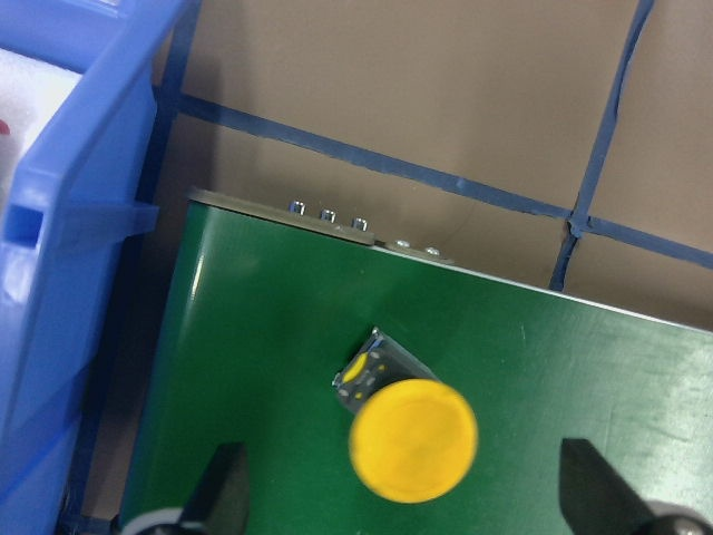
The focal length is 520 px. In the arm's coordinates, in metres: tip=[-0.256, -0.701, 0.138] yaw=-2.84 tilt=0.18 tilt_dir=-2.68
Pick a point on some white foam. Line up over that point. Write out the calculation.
White foam: pixel (36, 86)
Going straight down, the gripper lands at: (376, 413)
Gap right in the image ~ -0.139 m
Gap up in the image ~ 0.138 m
Image right, in the arm's axes = (cos(yaw), sin(yaw)) = (cos(-2.84), sin(-2.84)) = (-0.955, -0.297)
Image up, in the arm's axes = (-sin(yaw), cos(yaw)) = (0.297, -0.955)
Move = gap right * image right + gap up * image up = -0.139 * (-0.955, -0.297) + 0.138 * (0.297, -0.955) = (0.174, -0.091) m
New position = tip + move = (-0.256, -0.701) + (0.174, -0.091) = (-0.082, -0.792) m
Length of the move = sqrt(0.174**2 + (-0.091)**2) = 0.196 m
Lined up before moving (within 0.02 m)? 0.196 >= 0.02, so no
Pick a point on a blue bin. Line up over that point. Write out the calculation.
Blue bin: pixel (70, 156)
Going straight down, the gripper lands at: (376, 413)
Gap right in the image ~ -0.092 m
Gap up in the image ~ 0.092 m
Image right, in the arm's axes = (cos(yaw), sin(yaw)) = (cos(-2.84), sin(-2.84)) = (-0.955, -0.297)
Image up, in the arm's axes = (-sin(yaw), cos(yaw)) = (0.297, -0.955)
Move = gap right * image right + gap up * image up = -0.092 * (-0.955, -0.297) + 0.092 * (0.297, -0.955) = (0.115, -0.061) m
New position = tip + move = (-0.256, -0.701) + (0.115, -0.061) = (-0.141, -0.762) m
Length of the move = sqrt(0.115**2 + (-0.061)**2) = 0.130 m
Lined up before moving (within 0.02 m)? 0.130 >= 0.02, so no
